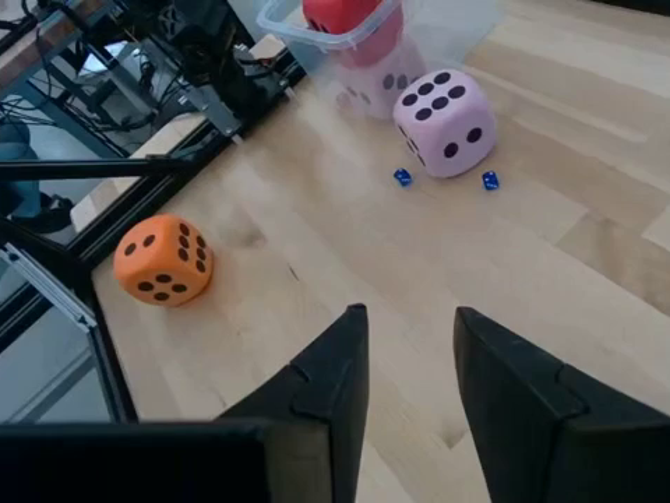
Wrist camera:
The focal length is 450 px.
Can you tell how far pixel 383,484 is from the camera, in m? Estimated at 0.358 m.
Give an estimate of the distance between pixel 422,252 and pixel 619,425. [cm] My estimate is 40.0 cm.
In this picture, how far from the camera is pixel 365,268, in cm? Somewhere near 47.0 cm.
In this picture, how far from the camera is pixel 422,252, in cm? Looks like 44.7 cm.
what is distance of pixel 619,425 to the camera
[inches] I'd say 2.0 in.
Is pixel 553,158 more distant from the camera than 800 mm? no
